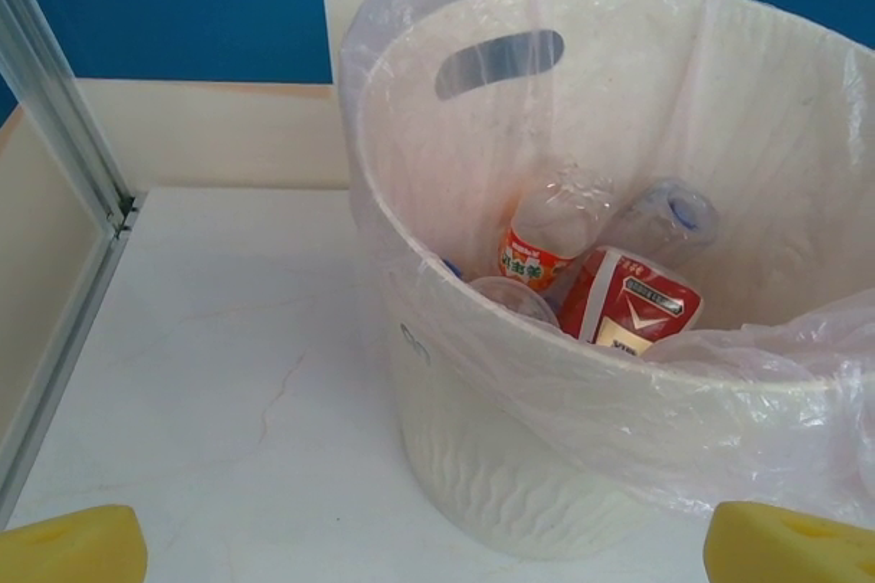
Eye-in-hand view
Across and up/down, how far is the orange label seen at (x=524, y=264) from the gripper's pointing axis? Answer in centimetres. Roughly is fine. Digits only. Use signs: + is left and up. -7, -6
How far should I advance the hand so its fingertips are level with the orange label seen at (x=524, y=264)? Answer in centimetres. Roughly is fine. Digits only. 31
